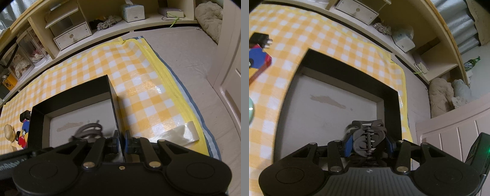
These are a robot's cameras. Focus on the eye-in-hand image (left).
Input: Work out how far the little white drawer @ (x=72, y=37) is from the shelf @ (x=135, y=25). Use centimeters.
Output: roughly 27.6 centimetres
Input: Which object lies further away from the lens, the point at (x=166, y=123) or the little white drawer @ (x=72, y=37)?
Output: the little white drawer @ (x=72, y=37)
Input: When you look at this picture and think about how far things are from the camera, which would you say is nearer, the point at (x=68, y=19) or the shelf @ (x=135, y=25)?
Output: the shelf @ (x=135, y=25)
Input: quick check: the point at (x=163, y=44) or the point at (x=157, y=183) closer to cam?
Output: the point at (x=157, y=183)
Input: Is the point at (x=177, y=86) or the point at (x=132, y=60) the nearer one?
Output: the point at (x=177, y=86)
